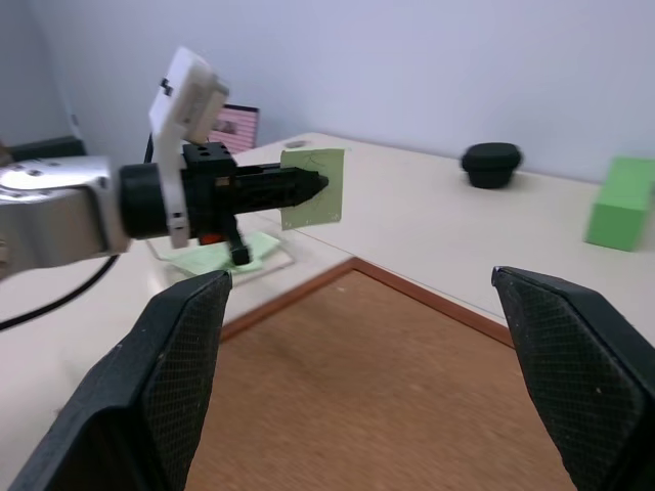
- What's the z-distance of the surface at (227,449) from the camera? Tell me briefly.
- Close to 23.9 centimetres.
- Find the distance between the surface at (494,186) and the camera. Tell me briefly.
- It's 58.0 centimetres away.
- Is the distance from the camera to the surface at (82,179) smaller than the distance from the camera to the surface at (218,227)?
- yep
- Looking at this photo, what's the depth of the surface at (261,261)? Tell me briefly.
- Looks like 45.2 centimetres.
- distance the surface at (227,449) and the surface at (387,148)
Tell me briefly.
- Looks like 67.9 centimetres.
- Guess how far the surface at (175,216) is from the lens. Tell me briefly.
- I'd estimate 24.4 centimetres.
- Tell me the distance between the surface at (261,261) and the surface at (82,179). Tell me briefly.
- Looks like 24.5 centimetres.
- Calculate the distance from the surface at (494,186) to the surface at (175,216). Tell me briefly.
- Somewhere around 48.2 centimetres.
